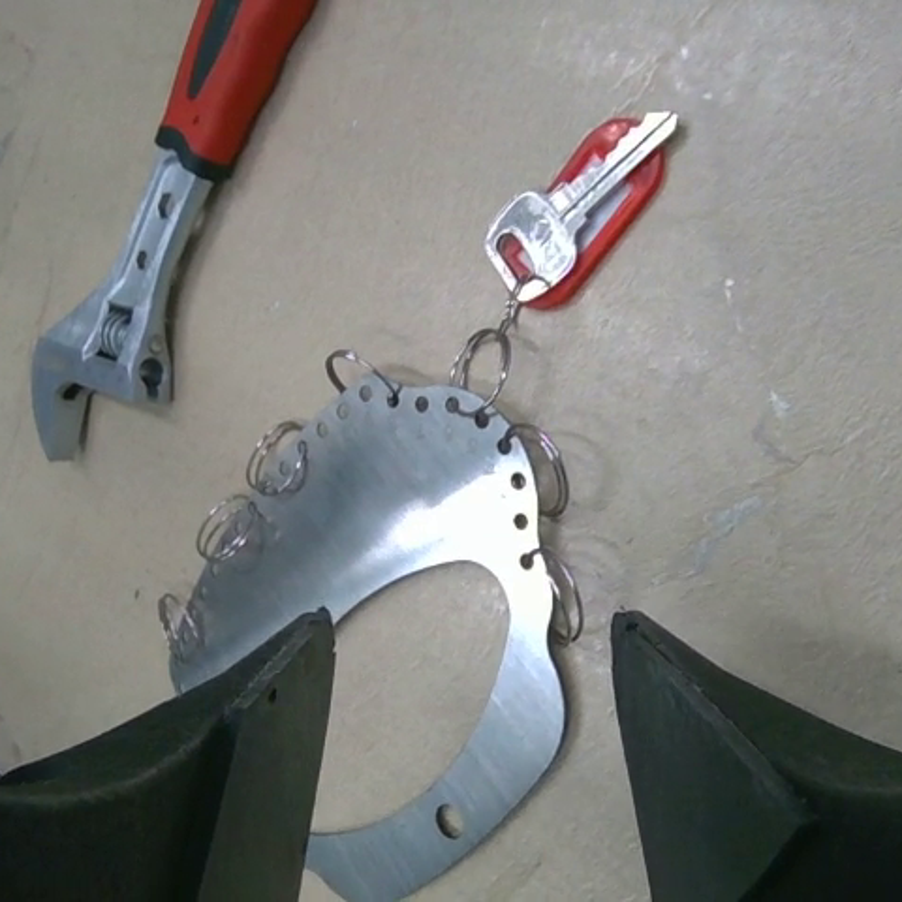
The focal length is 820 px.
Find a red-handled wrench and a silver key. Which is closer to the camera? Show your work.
Red-handled wrench: at (100, 356), depth ≈ 28.1 cm
Silver key: at (542, 220), depth ≈ 19.5 cm
Compare the depths: 19.5 < 28.1
Closer to the camera: silver key
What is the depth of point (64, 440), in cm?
30.1
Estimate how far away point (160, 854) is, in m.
0.066
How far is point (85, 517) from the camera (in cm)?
31.1
